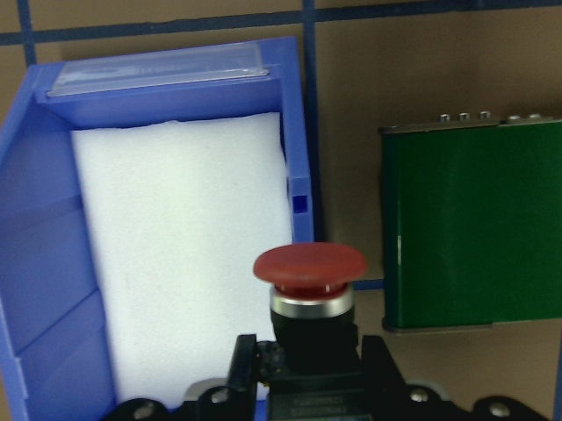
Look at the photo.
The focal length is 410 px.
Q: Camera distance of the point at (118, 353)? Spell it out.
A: Thirty-six centimetres.
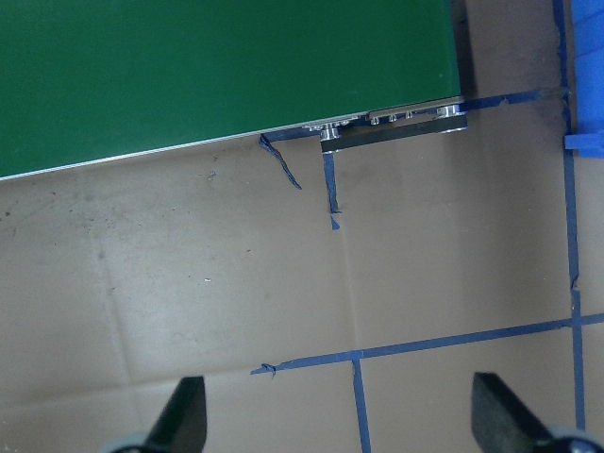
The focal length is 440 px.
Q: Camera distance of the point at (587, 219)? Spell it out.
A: Forty-five centimetres.
